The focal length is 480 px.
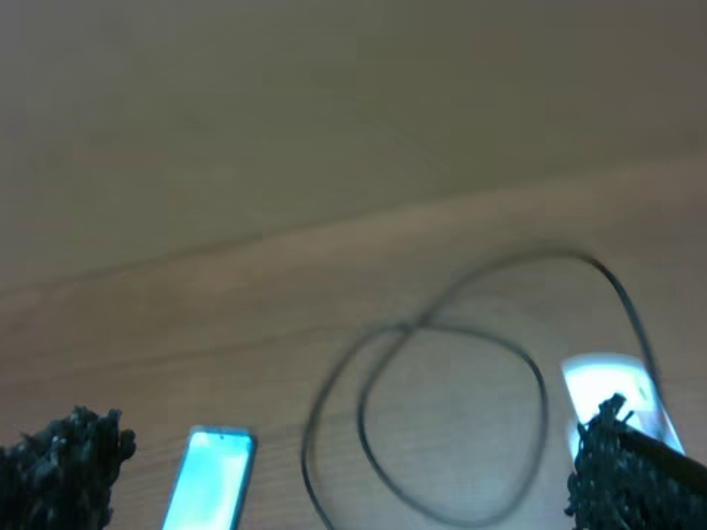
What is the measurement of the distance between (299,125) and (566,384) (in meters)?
0.370

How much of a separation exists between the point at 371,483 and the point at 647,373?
0.845 ft

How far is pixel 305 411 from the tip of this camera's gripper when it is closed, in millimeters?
409

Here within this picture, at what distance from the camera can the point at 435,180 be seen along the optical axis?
579mm

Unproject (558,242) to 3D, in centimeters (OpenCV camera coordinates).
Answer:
(22.0, -2.4, 51.2)

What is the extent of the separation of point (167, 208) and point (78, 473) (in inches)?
22.84

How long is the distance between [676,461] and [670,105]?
1.802 ft

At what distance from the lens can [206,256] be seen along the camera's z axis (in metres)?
0.664

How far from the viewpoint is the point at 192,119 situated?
1.686 ft

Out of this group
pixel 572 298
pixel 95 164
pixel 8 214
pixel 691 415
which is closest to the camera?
pixel 691 415

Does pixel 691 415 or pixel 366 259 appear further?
pixel 366 259

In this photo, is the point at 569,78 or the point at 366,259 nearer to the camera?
the point at 569,78

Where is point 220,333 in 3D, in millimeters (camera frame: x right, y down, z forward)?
(-161, 83, 577)

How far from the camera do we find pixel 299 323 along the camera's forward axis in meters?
0.550

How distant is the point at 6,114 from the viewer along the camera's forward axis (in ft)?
1.660

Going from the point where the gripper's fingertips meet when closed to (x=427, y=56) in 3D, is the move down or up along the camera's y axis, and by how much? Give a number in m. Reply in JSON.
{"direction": "up", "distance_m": 0.234}

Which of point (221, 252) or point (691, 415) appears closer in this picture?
point (691, 415)

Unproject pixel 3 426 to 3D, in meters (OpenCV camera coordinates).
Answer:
(-0.439, 0.202, 0.593)

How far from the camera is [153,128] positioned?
0.523 metres

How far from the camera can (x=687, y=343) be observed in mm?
414

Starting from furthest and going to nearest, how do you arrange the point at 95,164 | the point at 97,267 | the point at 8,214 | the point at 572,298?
the point at 97,267, the point at 8,214, the point at 95,164, the point at 572,298

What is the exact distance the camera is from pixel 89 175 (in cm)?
57.4

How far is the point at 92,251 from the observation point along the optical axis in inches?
26.89

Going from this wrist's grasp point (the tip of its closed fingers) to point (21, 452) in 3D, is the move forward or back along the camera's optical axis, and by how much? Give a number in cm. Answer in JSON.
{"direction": "back", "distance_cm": 2.4}

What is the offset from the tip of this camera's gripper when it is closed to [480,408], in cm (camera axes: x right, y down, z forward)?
(11.6, 9.6, 33.9)

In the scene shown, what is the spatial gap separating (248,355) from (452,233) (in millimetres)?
276

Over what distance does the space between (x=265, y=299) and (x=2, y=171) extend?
352mm
